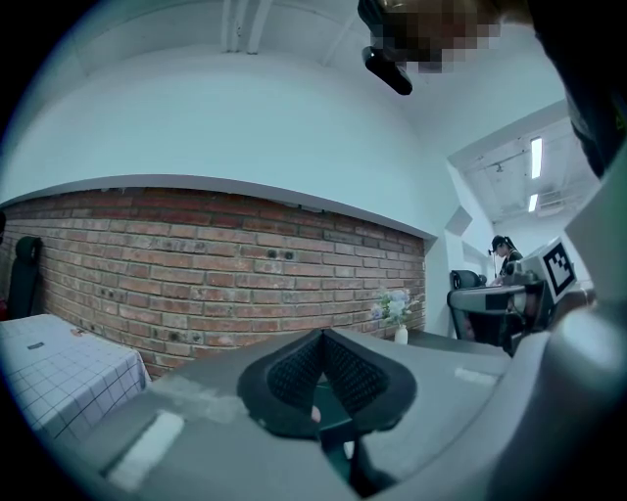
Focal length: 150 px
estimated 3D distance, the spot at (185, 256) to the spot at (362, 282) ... 793mm
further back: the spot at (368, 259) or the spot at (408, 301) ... the spot at (368, 259)
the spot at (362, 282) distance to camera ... 733mm
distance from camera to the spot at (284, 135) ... 520mm
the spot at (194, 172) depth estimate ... 373mm
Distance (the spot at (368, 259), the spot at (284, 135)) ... 723mm
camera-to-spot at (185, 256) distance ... 443mm
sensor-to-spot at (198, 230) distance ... 474mm
